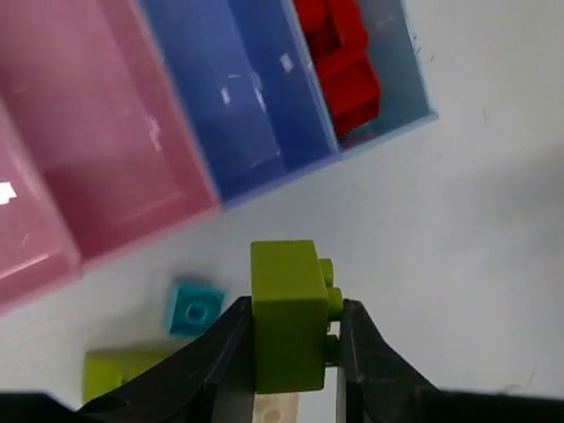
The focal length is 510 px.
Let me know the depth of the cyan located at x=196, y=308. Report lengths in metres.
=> The depth is 0.320 m.
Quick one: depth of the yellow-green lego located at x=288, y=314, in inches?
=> Estimated at 5.0 in.
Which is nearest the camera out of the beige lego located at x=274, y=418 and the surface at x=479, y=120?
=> The beige lego located at x=274, y=418 sits closer.
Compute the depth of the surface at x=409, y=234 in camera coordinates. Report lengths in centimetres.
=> Looks like 40.5 cm.
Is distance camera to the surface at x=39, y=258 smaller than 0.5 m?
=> yes
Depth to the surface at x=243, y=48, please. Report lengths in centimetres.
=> The camera is 33.9 cm from the surface at x=243, y=48.
